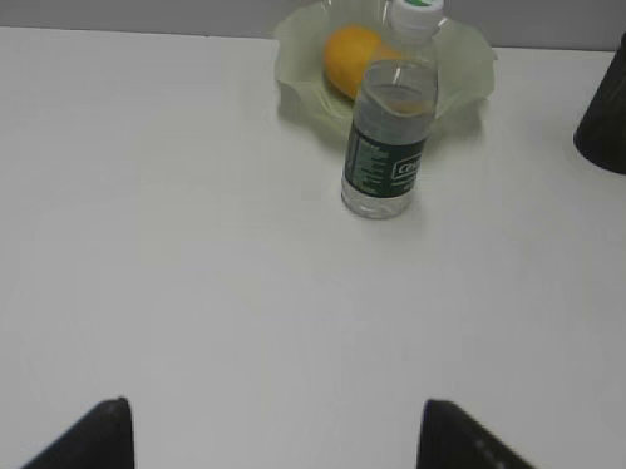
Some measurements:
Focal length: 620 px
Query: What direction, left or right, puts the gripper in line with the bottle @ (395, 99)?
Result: right
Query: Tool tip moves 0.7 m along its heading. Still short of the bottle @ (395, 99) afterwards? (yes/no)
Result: No.
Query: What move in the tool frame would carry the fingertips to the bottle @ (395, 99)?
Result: 0.090 m to the right / 0.035 m up / 0.350 m forward.
